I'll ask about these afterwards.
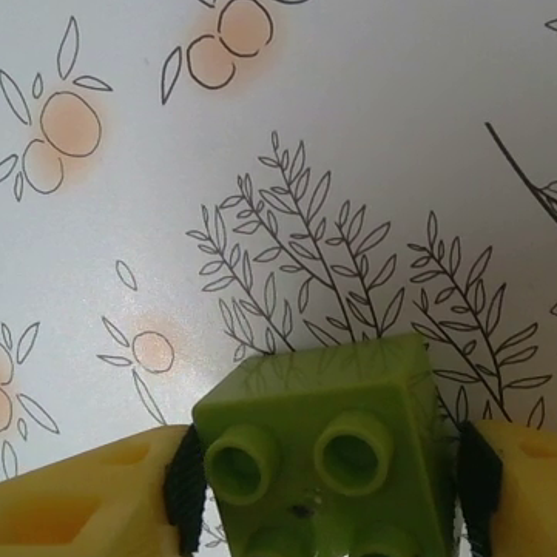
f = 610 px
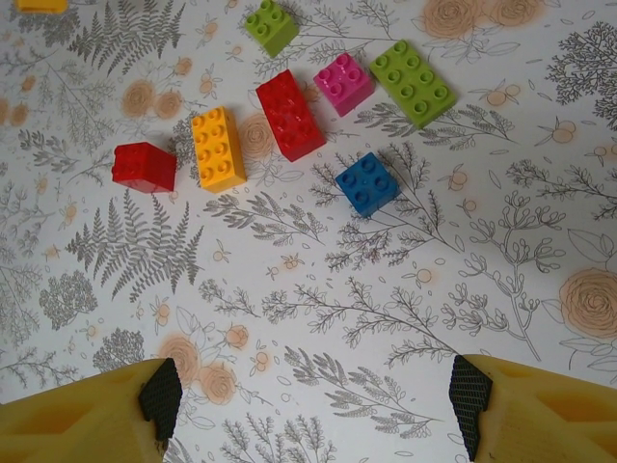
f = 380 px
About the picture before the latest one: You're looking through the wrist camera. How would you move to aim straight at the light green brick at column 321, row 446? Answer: Shift 0.2 cm left and 1.4 cm up.
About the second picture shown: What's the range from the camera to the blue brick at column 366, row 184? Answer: Close to 25.4 cm.
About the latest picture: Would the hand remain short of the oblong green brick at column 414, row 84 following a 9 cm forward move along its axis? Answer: yes
